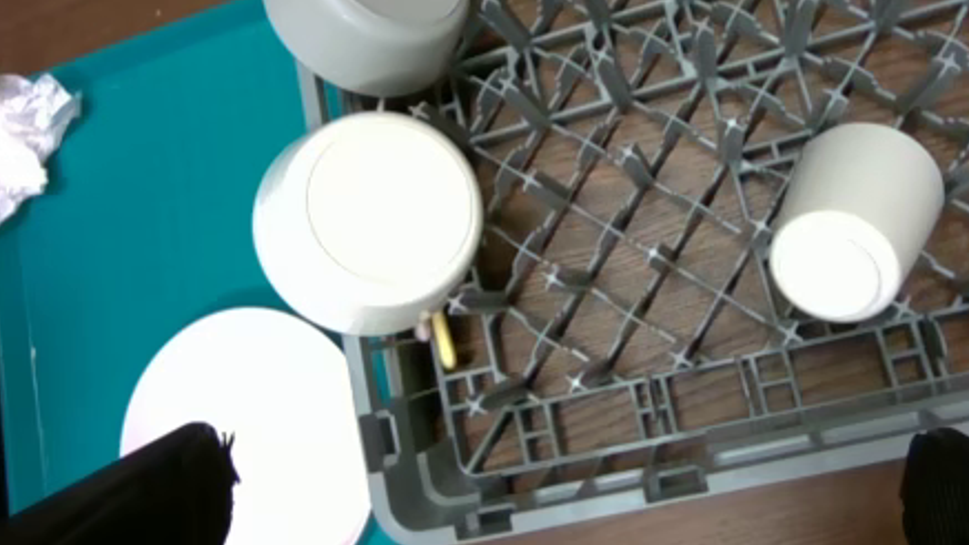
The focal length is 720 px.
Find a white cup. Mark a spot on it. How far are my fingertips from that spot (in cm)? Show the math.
Where the fingertips would meet: pixel (564, 464), depth ≈ 9.5 cm
White cup: pixel (865, 196), depth ≈ 31.8 cm
Forward = object depth - fingertip depth = 31.8 - 9.5 = 22.3 cm
Right of the fingertips ≈ 13.3 cm
Down from the fingertips ≈ -3.7 cm
Total distance = √(forward² + right² + down²) = √(22.3² + 13.3² + (-3.7)²) = 26.2 cm
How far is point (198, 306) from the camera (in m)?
0.503
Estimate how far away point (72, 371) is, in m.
0.518
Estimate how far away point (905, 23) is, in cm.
41.9
